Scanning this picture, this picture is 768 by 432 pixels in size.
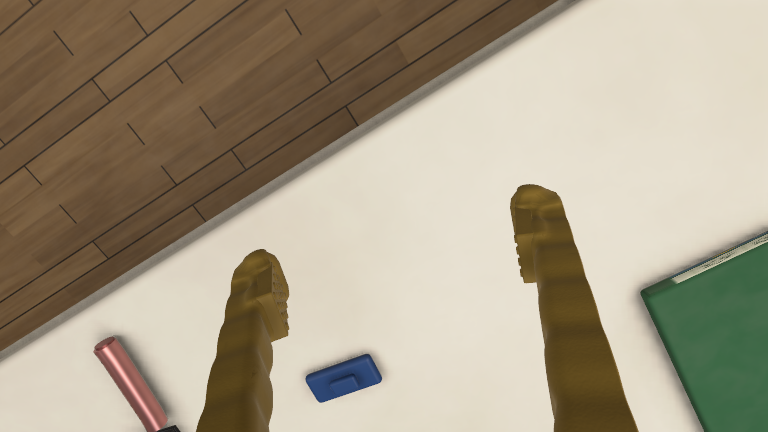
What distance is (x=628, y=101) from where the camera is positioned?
0.401 meters

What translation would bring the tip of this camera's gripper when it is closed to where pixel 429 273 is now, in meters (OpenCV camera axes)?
(0.047, 0.054, 0.293)

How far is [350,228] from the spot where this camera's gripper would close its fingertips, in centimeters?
28.0

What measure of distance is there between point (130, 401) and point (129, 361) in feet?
0.163

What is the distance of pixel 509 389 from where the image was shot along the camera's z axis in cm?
51.8

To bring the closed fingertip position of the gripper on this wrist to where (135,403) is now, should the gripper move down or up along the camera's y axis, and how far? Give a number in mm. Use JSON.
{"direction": "down", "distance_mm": 219}

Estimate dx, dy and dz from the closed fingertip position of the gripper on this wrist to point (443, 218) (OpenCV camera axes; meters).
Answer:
(0.060, -0.009, 0.271)

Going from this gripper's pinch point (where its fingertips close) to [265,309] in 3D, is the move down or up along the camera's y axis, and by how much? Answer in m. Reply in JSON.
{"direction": "down", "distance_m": 0.020}

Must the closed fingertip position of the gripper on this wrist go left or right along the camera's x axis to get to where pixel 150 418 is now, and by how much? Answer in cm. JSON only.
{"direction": "left", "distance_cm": 29.8}

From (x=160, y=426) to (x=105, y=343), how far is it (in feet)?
0.430

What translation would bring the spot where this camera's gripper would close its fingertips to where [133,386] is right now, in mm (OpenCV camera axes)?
(-311, 197, 327)

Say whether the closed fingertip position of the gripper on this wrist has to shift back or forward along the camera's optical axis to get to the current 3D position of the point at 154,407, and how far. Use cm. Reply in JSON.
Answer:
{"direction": "forward", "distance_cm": 34.4}

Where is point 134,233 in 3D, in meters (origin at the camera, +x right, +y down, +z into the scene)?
(-0.770, 0.054, 1.261)

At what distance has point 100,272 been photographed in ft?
4.291

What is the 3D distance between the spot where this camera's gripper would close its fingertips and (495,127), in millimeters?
280

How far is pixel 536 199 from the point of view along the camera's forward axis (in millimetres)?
150

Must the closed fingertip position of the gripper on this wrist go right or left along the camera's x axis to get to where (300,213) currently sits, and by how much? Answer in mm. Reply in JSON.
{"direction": "left", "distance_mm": 96}

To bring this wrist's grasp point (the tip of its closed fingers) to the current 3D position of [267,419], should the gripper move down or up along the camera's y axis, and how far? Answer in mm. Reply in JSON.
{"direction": "down", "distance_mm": 38}

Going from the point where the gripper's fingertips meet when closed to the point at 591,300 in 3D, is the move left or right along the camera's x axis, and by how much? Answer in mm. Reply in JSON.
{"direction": "right", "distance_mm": 42}

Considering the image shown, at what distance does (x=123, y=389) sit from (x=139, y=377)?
0.065 feet
